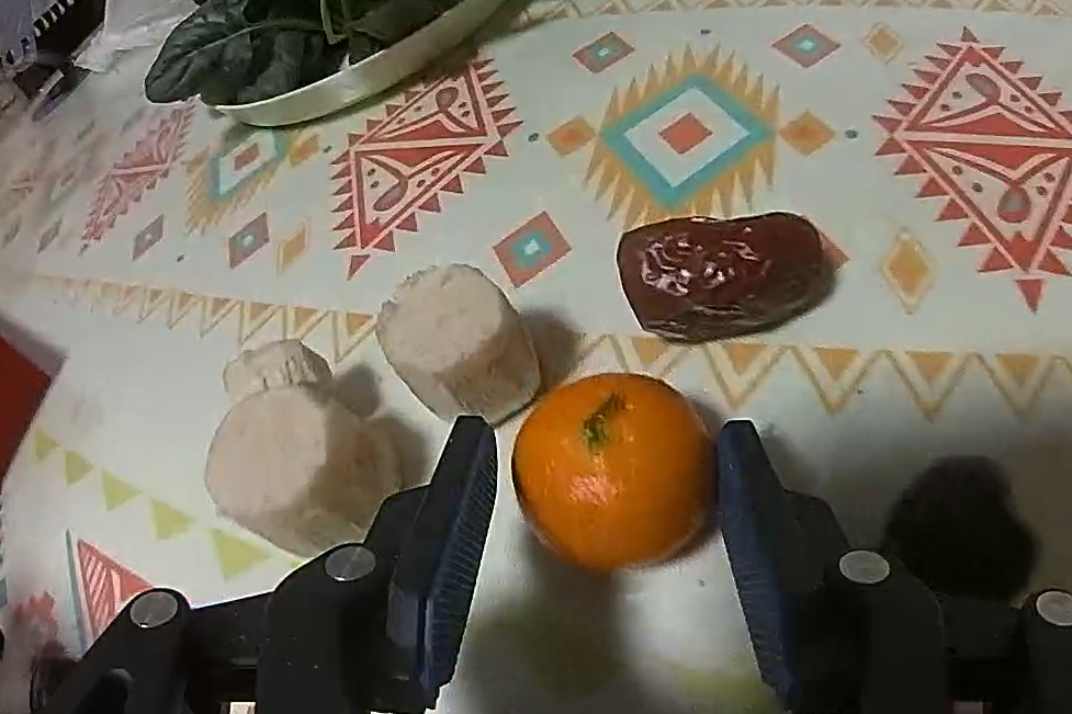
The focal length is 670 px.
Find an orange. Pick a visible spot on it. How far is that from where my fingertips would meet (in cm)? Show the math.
Where the fingertips would meet: at (603, 446), depth ≈ 12.9 cm
Orange: at (615, 471), depth ≈ 10.5 cm
Ahead = object depth - fingertip depth = 10.5 - 12.9 = -2.4 cm
Right of the fingertips ≈ 0.2 cm
Down from the fingertips ≈ -0.3 cm
Distance = sqrt(ahead^2 + right^2 + down^2) = sqrt((-2.4)^2 + 0.2^2 + (-0.3)^2) = 2.4 cm
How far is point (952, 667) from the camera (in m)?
0.061
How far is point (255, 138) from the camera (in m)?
0.262
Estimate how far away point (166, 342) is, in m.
0.196
